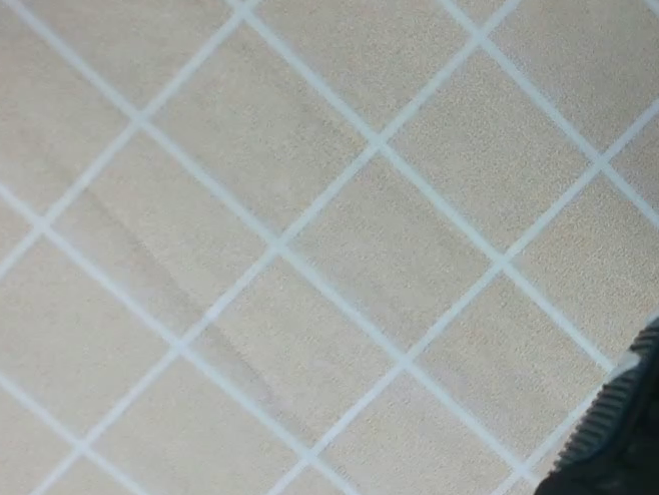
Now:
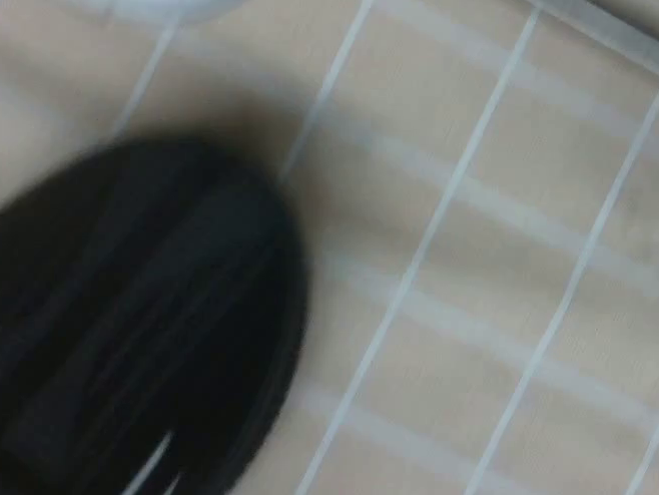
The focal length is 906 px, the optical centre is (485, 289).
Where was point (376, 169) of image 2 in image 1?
out of view
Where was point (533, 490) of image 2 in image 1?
out of view
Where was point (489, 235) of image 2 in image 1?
out of view
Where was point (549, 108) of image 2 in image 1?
out of view
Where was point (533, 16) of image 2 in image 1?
out of view
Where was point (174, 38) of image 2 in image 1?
out of view
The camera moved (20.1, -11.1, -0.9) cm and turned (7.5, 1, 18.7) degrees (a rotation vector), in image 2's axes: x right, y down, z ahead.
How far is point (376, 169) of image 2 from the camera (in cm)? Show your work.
Same point in image 1: out of view, so can't triangulate
Depth by eye ≈ 28.5 cm
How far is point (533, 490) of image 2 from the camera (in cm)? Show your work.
Same point in image 1: out of view, so can't triangulate
Depth by eye ≈ 29.3 cm
